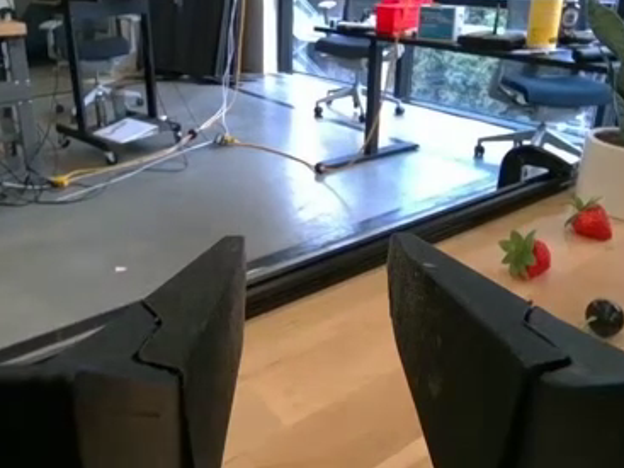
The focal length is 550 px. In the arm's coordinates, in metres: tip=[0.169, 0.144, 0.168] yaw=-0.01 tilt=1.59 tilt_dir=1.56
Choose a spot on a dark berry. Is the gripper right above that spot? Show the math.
Dark berry: pixel (602, 310)
Going straight down, the gripper lands: below the image
Gap right in the image ~ 0.230 m
Gap up in the image ~ 0.239 m
Image right, in the arm's axes = (cos(yaw), sin(yaw)) = (cos(-0.01), sin(-0.01)) = (1.000, -0.010)
Image up, in the arm's axes = (-sin(yaw), cos(yaw)) = (0.010, 1.000)
Move = gap right * image right + gap up * image up = 0.230 * (1.000, -0.010) + 0.239 * (0.010, 1.000) = (0.232, 0.237) m
Goal = tip + move = (0.169, 0.144) + (0.232, 0.237) = (0.401, 0.381) m
Length of the move = sqrt(0.232**2 + 0.237**2) = 0.332 m
Lined up (within 0.02 m)? 0.332 >= 0.02, so no
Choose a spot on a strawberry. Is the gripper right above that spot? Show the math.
Strawberry: pixel (527, 256)
Going straight down, the gripper lands: below the image
Gap right in the image ~ 0.205 m
Gap up in the image ~ 0.307 m
Image right, in the arm's axes = (cos(yaw), sin(yaw)) = (cos(-0.01), sin(-0.01)) = (1.000, -0.010)
Image up, in the arm's axes = (-sin(yaw), cos(yaw)) = (0.010, 1.000)
Move = gap right * image right + gap up * image up = 0.205 * (1.000, -0.010) + 0.307 * (0.010, 1.000) = (0.208, 0.305) m
Goal = tip + move = (0.169, 0.144) + (0.208, 0.305) = (0.377, 0.449) m
Length of the move = sqrt(0.208**2 + 0.305**2) = 0.369 m
Lined up (within 0.02 m)? 0.369 >= 0.02, so no
